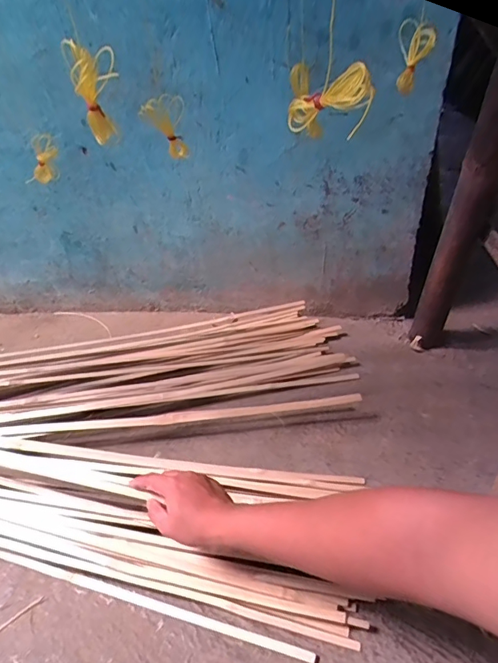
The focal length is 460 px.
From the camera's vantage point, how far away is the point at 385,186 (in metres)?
0.834

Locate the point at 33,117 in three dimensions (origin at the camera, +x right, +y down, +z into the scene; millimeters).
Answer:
(-383, -381, 820)

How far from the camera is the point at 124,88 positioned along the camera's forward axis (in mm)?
773

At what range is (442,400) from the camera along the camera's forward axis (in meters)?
0.858

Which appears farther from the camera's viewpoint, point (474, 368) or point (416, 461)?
point (474, 368)

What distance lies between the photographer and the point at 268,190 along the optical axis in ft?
2.818

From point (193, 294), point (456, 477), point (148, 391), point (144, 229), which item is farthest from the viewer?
point (193, 294)

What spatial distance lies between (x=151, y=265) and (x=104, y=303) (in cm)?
18.2

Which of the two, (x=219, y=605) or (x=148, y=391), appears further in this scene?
(x=148, y=391)

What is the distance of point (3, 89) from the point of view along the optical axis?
2.597 feet

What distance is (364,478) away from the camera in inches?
29.46

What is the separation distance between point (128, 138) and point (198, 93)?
15.4 cm

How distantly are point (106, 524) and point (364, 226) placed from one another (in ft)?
2.257

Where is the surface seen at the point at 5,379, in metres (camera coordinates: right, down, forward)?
(-0.452, 0.090, 0.854)

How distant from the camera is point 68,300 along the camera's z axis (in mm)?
1105

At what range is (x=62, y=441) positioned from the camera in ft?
2.607

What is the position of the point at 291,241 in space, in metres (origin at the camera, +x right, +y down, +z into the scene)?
(0.085, -0.181, 0.924)

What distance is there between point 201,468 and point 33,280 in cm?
62.9

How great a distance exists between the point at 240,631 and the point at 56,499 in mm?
337

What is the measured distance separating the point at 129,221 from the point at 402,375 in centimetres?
63.1

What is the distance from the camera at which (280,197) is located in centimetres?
86.4

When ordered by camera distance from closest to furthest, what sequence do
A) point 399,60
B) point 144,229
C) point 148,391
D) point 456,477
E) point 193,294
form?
point 399,60, point 456,477, point 148,391, point 144,229, point 193,294

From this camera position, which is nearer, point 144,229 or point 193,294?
point 144,229
